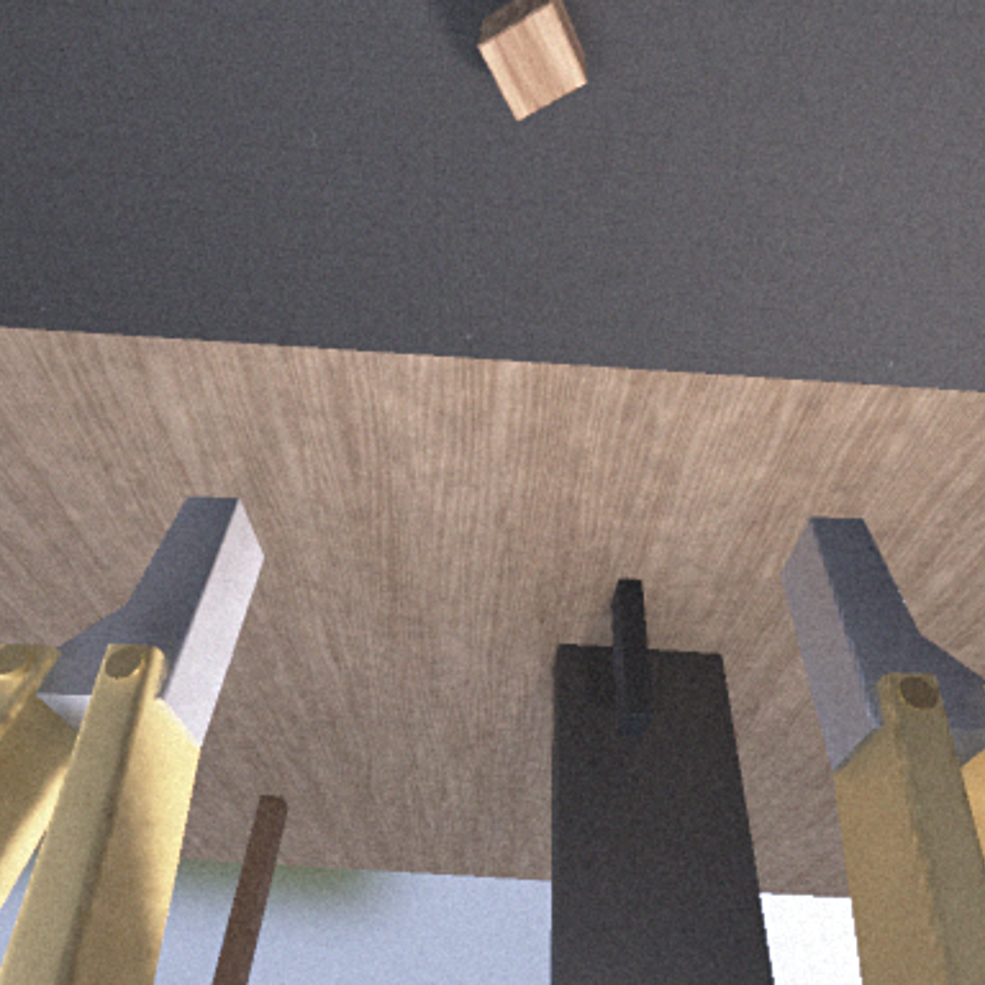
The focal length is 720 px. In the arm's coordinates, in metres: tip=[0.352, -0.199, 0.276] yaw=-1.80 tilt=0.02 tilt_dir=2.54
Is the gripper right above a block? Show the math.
Block: pixel (532, 55)
Spot straight below the gripper: (541, 62)
Gap right in the picture ≈ -0.003 m
Gap up in the picture ≈ 0.002 m
Picture right, in the arm's axes = (cos(yaw), sin(yaw)) = (cos(-1.80), sin(-1.80)) = (-0.227, -0.974)
Picture up, in the arm's axes = (-sin(yaw), cos(yaw)) = (0.974, -0.227)
Move = gap right × picture right + gap up × picture up = -0.003 × (-0.227, -0.974) + 0.002 × (0.974, -0.227) = (0.003, 0.002) m
Goal = tip + move = (0.352, -0.199) + (0.003, 0.002) = (0.355, -0.197) m
Length of the move = √(0.003² + 0.002²) = 0.004 m
Lined up (within 0.02 m)? 0.004 < 0.02, so yes
